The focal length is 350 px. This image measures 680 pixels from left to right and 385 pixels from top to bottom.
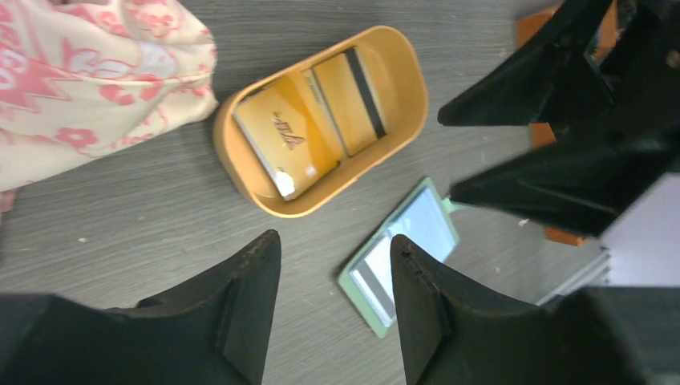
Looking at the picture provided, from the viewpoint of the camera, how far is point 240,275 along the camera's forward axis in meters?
0.093

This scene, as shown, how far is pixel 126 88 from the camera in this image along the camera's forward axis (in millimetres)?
167

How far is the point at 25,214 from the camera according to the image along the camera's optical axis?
209mm

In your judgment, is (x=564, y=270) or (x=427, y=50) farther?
(x=564, y=270)

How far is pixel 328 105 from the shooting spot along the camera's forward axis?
30.0cm

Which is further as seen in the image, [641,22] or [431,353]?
[641,22]

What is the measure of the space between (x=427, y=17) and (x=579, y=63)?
19.8cm

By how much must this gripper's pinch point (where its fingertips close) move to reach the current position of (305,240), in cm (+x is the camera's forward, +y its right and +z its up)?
(17.0, -2.9, -2.4)

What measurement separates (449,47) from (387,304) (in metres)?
0.293

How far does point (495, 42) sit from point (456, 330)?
1.516ft

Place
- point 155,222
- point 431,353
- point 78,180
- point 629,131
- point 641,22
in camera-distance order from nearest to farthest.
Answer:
point 431,353, point 629,131, point 641,22, point 78,180, point 155,222

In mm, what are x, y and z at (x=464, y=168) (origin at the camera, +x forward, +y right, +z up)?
(431, 156, 33)

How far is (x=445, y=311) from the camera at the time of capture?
2.75 inches

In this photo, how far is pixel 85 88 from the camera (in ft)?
0.510

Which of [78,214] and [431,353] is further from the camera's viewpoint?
[78,214]

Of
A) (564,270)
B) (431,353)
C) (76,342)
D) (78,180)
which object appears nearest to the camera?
(76,342)

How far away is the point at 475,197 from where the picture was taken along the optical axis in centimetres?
19.4

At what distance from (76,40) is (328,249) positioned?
24.6 cm

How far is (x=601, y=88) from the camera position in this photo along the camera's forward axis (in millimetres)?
193

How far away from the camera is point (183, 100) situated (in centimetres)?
22.3

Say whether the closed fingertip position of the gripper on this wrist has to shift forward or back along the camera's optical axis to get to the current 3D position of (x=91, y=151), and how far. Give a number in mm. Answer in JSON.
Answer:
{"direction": "forward", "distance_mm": 40}

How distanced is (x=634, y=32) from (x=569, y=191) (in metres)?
0.095

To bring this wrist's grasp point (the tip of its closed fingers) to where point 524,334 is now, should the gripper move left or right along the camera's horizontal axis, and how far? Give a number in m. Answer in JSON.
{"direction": "right", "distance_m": 0.027}

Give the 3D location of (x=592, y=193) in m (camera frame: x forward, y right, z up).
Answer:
(0.176, 0.130, 0.001)

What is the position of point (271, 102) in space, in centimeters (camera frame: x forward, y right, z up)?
(27.0, -5.3, 7.2)

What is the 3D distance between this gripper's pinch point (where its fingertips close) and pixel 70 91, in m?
0.135

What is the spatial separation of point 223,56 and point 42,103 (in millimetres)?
131
